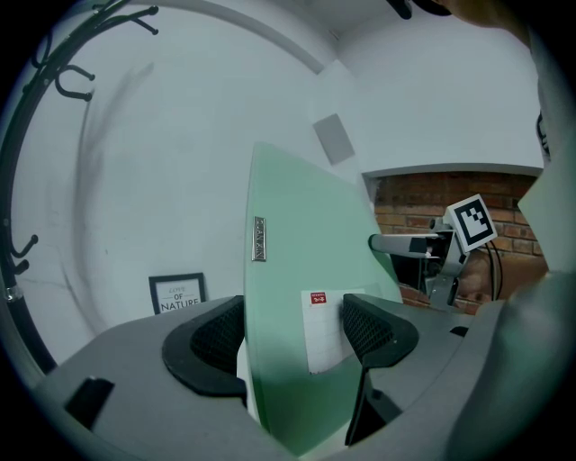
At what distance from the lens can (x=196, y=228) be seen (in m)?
0.343

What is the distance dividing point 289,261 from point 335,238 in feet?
0.162

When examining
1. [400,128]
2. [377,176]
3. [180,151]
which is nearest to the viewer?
[180,151]

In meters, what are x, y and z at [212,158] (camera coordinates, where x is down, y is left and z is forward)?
(-0.211, 0.236, 0.351)

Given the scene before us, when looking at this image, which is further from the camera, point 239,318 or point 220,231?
point 220,231

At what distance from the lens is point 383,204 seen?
653mm

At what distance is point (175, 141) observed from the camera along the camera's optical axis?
0.899ft

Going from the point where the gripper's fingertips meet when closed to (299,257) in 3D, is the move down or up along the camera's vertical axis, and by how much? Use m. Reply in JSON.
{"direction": "up", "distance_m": 0.034}

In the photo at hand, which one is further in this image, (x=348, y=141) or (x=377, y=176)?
(x=377, y=176)

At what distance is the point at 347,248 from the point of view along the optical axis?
118 mm

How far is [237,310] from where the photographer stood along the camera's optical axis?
6.7cm

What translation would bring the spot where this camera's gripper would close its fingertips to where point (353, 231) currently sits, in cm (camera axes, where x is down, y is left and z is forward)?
(-5.1, -5.4, 2.1)

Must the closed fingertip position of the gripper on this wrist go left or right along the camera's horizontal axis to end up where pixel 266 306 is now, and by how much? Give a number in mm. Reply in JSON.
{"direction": "left", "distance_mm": 21}

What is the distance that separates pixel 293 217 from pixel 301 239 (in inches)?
0.71

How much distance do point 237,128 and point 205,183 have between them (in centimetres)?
21.9

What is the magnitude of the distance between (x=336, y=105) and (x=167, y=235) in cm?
81.8

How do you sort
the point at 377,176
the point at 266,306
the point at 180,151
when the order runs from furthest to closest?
the point at 377,176, the point at 180,151, the point at 266,306

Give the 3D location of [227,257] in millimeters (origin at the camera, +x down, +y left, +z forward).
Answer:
(89, 203, 405)

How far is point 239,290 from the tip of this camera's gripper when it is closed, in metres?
0.405

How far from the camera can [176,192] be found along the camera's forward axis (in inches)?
11.83

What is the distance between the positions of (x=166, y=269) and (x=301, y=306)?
1.368 ft

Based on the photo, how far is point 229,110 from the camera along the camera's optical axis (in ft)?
1.149

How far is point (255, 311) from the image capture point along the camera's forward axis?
64 millimetres

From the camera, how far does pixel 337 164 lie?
662mm

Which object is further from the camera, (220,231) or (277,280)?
(220,231)

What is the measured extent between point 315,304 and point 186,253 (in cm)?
39.7

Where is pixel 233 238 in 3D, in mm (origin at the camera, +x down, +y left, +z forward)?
(29, 184, 414)
